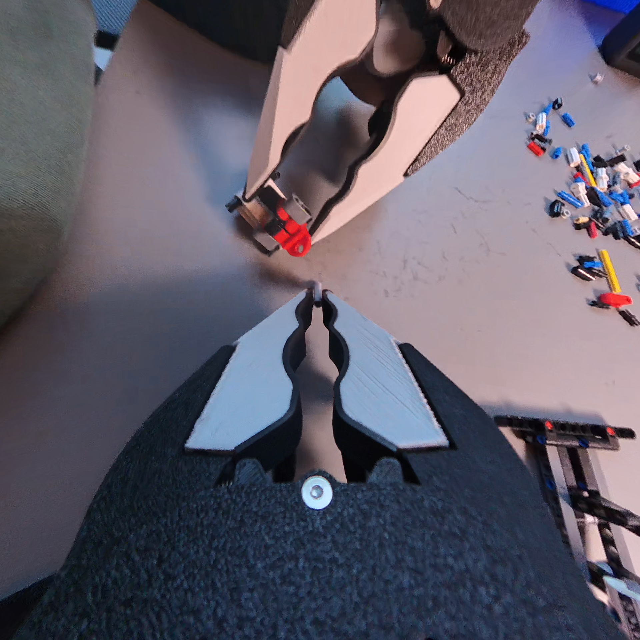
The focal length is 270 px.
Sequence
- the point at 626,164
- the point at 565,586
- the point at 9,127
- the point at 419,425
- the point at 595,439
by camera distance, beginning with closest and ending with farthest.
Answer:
the point at 565,586 → the point at 419,425 → the point at 9,127 → the point at 595,439 → the point at 626,164

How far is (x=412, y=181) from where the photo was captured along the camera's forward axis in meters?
0.211

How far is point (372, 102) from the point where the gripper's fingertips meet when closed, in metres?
0.135

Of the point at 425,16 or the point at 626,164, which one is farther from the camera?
the point at 626,164

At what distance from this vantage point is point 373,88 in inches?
6.55

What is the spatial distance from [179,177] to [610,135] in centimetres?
44.0

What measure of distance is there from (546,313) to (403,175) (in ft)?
0.523

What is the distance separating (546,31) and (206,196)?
46.6cm

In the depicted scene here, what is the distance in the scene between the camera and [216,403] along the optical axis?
0.242 feet

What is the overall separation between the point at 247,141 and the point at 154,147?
0.058 metres

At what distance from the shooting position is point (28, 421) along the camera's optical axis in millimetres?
119

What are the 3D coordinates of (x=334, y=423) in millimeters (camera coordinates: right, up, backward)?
(4, -30, -79)

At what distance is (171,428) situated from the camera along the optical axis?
0.222 ft

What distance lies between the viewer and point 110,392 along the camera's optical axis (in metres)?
0.129

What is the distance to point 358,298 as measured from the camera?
173mm

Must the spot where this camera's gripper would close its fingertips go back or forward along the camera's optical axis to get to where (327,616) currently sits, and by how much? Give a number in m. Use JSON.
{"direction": "back", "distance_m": 0.114}

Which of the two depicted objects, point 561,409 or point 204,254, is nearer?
point 204,254

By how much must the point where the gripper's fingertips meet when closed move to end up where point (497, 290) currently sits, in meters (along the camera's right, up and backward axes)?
(0.132, 0.007, -0.048)

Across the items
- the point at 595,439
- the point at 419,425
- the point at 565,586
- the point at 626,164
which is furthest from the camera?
the point at 626,164

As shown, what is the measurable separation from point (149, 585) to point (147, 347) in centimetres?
11.9

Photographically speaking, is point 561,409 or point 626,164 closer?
point 561,409

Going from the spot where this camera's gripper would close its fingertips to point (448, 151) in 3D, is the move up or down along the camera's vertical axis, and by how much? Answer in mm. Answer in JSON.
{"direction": "up", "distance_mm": 129}

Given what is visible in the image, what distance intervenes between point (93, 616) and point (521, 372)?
227mm

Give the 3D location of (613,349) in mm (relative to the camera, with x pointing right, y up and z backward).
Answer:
(230, -23, -210)

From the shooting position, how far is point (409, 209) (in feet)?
0.665

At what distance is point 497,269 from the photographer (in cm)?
20.6

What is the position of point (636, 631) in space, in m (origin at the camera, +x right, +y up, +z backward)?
(0.128, -0.126, -0.108)
